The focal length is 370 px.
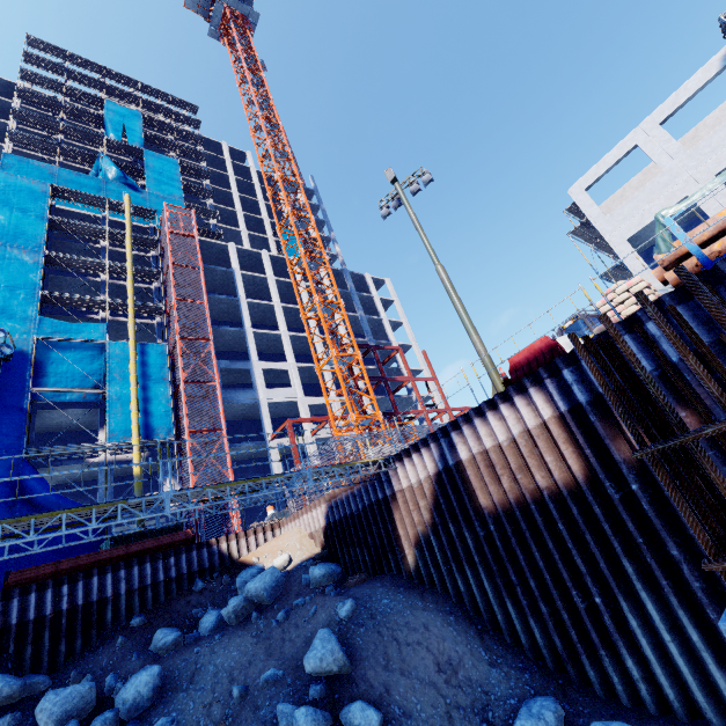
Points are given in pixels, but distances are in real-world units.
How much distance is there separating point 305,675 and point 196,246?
115 feet

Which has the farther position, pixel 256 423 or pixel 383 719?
pixel 256 423

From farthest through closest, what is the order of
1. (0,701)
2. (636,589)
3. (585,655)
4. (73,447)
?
(73,447)
(0,701)
(585,655)
(636,589)

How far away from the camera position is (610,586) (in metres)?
8.32

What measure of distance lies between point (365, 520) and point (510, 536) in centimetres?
664

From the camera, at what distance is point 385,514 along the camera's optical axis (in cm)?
1430

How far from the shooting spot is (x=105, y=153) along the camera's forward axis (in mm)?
44645

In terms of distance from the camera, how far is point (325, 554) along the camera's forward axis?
17.3m

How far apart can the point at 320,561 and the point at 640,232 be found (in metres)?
23.7

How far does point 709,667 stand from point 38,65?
242 ft

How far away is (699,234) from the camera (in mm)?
7895

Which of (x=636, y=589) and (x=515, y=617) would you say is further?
(x=515, y=617)

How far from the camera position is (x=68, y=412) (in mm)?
26176

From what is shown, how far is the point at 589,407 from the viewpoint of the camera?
8733 millimetres

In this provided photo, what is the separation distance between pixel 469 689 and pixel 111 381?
89.9 ft

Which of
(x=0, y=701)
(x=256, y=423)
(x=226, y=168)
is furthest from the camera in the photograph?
(x=226, y=168)

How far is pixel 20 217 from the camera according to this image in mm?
28838

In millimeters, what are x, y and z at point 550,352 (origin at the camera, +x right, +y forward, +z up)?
(5081, 10020, 281)

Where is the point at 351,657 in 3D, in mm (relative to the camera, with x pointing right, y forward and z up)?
(-325, 10573, -8341)

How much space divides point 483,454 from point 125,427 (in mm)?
24312

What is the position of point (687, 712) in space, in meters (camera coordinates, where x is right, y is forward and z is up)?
(6.32, 7.26, -6.82)

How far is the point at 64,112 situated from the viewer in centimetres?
4387

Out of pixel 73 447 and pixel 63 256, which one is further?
pixel 63 256
